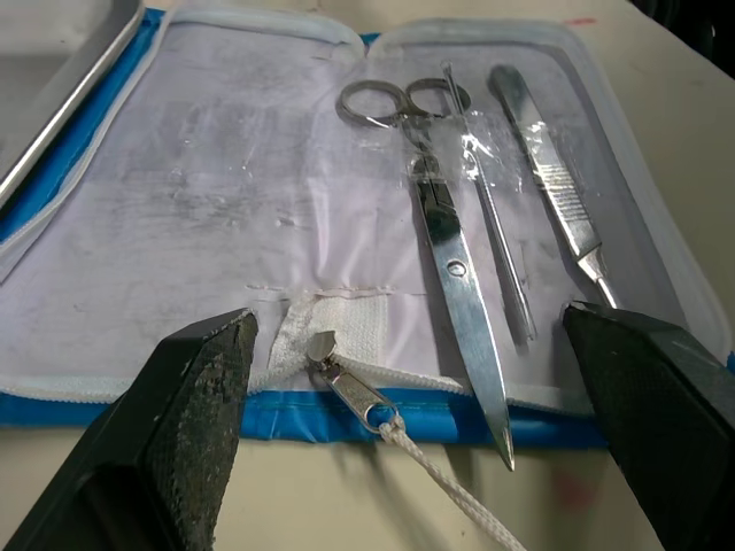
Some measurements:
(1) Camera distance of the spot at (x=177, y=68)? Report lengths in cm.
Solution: about 16.6 centimetres
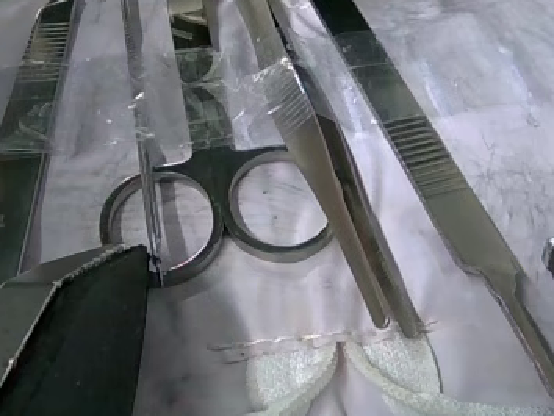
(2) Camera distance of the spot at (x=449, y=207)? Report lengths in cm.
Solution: about 10.6 centimetres
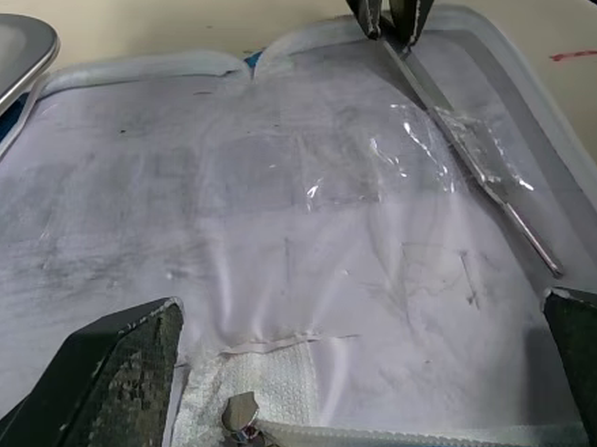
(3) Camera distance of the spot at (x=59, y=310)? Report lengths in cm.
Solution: about 11.3 centimetres
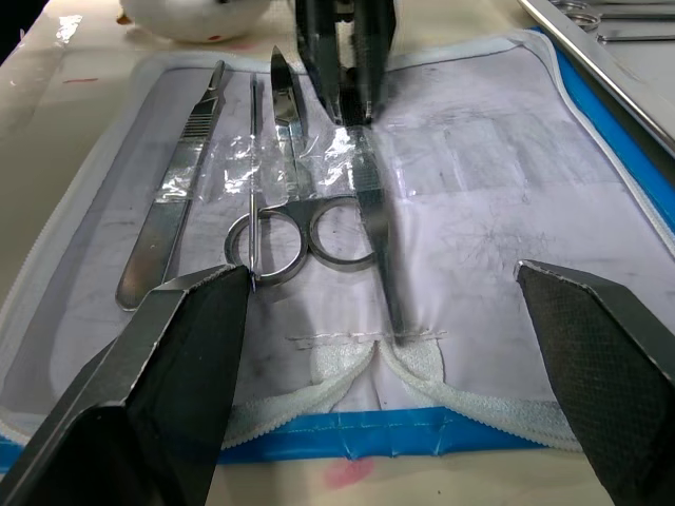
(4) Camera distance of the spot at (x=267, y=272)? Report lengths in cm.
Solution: about 10.4 centimetres
